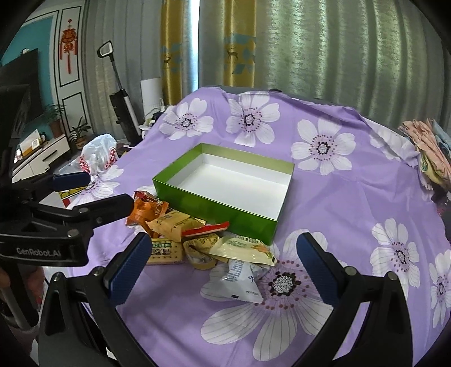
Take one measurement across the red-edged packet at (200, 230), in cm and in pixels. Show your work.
Physical size: about 7.3 cm
Edge pixels: (181, 234), (229, 224)
Size in the image = sqrt((229 - 181)^2 + (234 - 224)^2) = 49 px
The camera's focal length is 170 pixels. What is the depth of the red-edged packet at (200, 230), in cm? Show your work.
Depth = focal length * physical size / size in the image = 170 * 7.3 / 49 = 25.3 cm
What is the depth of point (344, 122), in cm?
47.3
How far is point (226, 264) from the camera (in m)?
0.269
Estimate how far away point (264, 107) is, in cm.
59.8
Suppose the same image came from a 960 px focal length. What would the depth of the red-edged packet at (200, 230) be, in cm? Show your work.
Depth = focal length * physical size / size in the image = 960 * 7.3 / 49 = 143.0 cm
